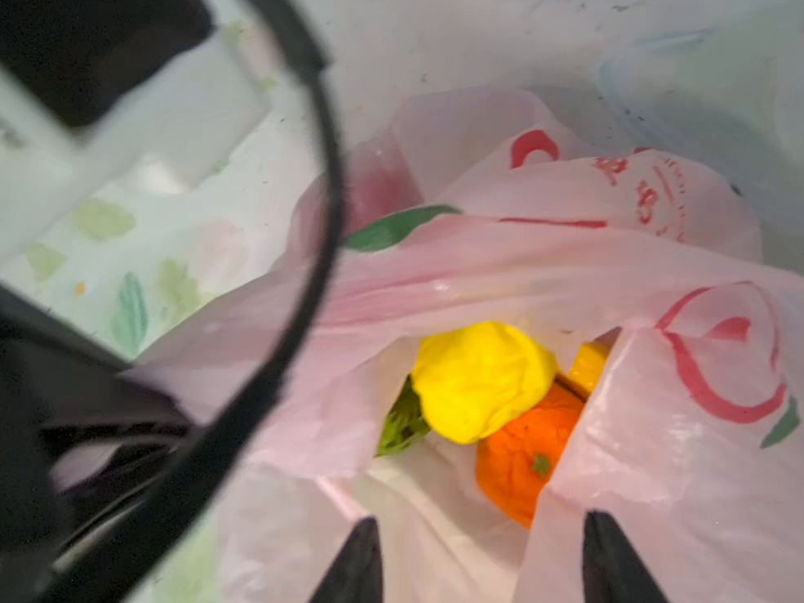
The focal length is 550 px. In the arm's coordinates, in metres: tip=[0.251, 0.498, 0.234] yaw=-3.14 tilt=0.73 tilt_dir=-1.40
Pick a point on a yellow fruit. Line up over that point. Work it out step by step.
Yellow fruit: pixel (482, 374)
Spot straight below the gripper: (526, 440)
Error right in the picture ≈ -0.016 m
Error up in the picture ≈ 0.027 m
Picture right, in the arm's axes = (cos(yaw), sin(yaw)) = (cos(-3.14), sin(-3.14)) = (-1.000, -0.002)
Picture up, in the arm's axes = (-sin(yaw), cos(yaw)) = (0.002, -1.000)
Move = error right × picture right + error up × picture up = -0.016 × (-1.000, -0.002) + 0.027 × (0.002, -1.000) = (0.016, -0.027) m
Target = tip + move = (0.251, 0.498) + (0.016, -0.027) = (0.267, 0.471) m
Length of the move = √(0.016² + (-0.027)²) = 0.031 m
Lined up to begin with (within 0.02 m)? 0.031 ≥ 0.02, so no
